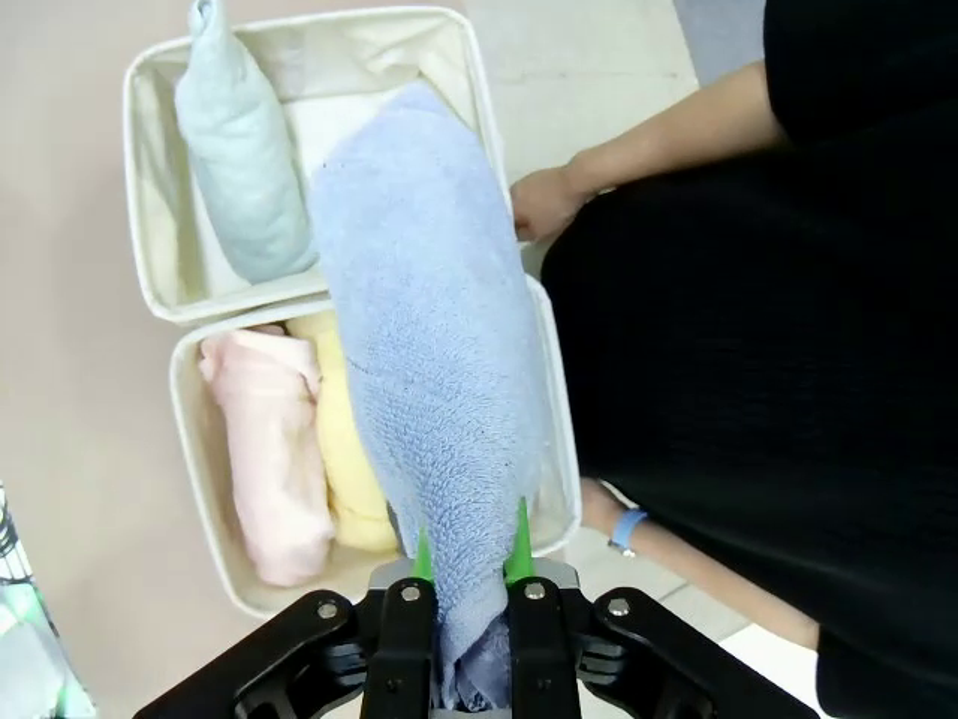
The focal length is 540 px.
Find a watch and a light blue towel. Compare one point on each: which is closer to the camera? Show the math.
Watch: at (633, 517), depth: about 53.8 cm
Light blue towel: at (416, 246), depth: about 15.8 cm
Depths: 15.8 < 53.8
Answer: light blue towel
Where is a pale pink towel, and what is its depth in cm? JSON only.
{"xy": [261, 373], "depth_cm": 39.2}
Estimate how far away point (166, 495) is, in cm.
45.8
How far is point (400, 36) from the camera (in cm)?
39.8
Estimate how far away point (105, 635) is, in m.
0.44
